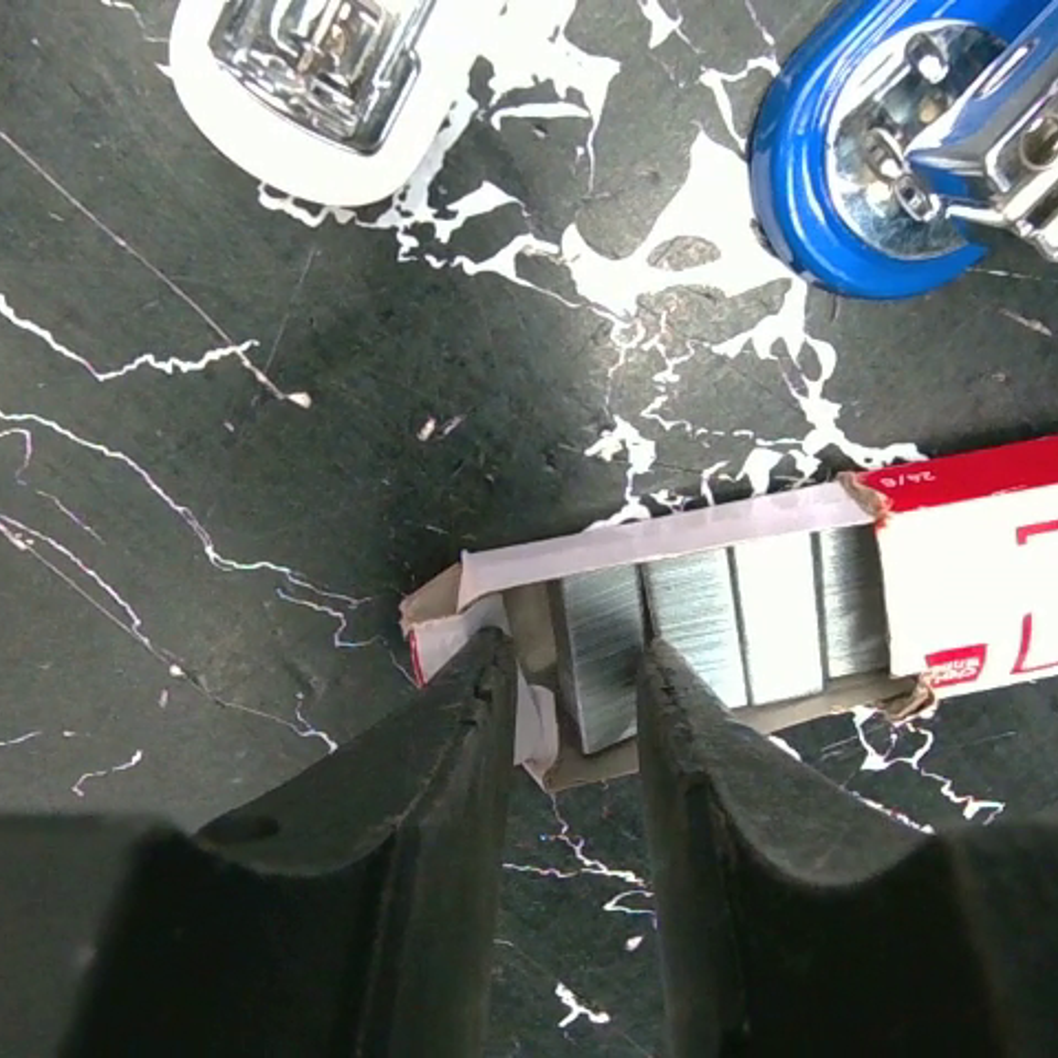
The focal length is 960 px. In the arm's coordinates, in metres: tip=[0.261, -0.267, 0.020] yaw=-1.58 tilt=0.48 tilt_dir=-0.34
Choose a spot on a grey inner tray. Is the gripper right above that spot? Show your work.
Grey inner tray: at (541, 664)
Spot straight below the gripper: (571, 651)
Error right in the image ≈ -0.006 m
Error up in the image ≈ 0.003 m
Image right, in the arm's axes = (cos(yaw), sin(yaw)) = (cos(-1.58), sin(-1.58)) = (-0.009, -1.000)
Image up, in the arm's axes = (-sin(yaw), cos(yaw)) = (1.000, -0.009)
Move = error right * image right + error up * image up = -0.006 * (-0.009, -1.000) + 0.003 * (1.000, -0.009) = (0.003, 0.006) m
Target = tip + move = (0.261, -0.267) + (0.003, 0.006) = (0.264, -0.261) m
Distance to move = sqrt(0.003^2 + 0.006^2) = 0.007 m
Lined up (within 0.02 m)? 0.007 < 0.02, so yes
